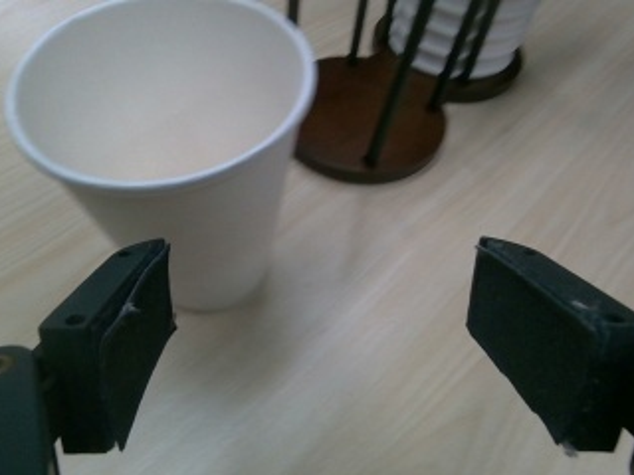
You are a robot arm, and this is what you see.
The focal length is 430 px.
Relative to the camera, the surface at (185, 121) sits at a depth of 17.1 cm.
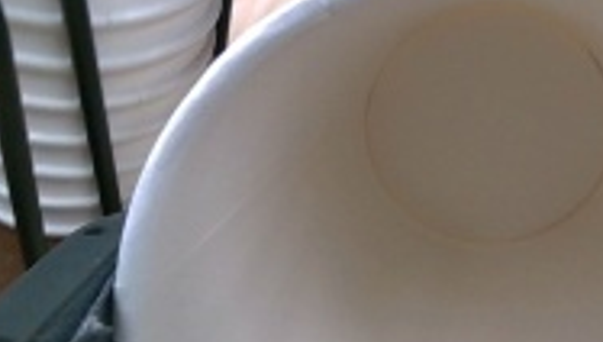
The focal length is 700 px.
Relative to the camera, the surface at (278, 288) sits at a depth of 9.7 cm.
